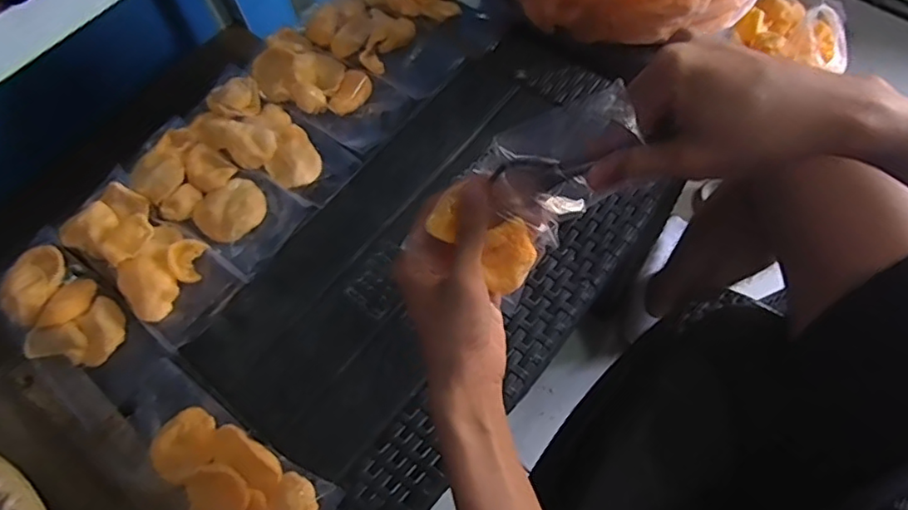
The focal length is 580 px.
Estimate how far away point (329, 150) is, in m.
0.58
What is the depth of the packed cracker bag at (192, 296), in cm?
54.0
